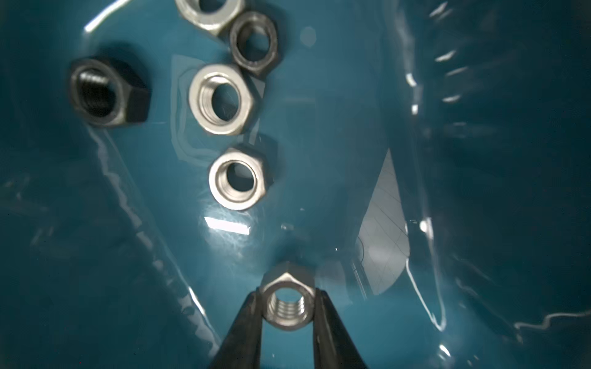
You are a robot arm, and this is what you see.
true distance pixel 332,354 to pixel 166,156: 97 mm
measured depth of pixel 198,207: 101 mm
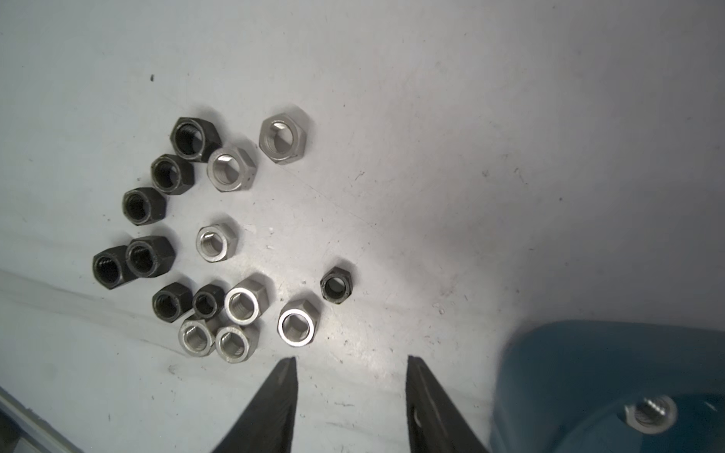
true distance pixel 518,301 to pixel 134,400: 273 mm
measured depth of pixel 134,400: 185 mm
